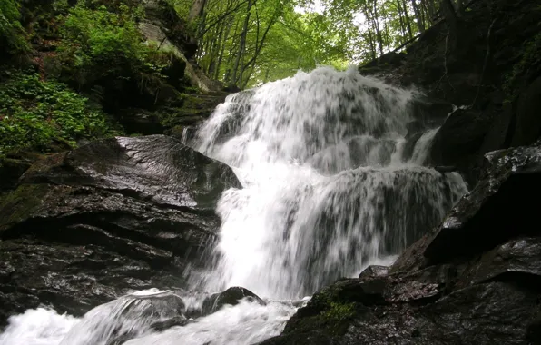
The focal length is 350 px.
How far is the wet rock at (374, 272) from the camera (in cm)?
406.2
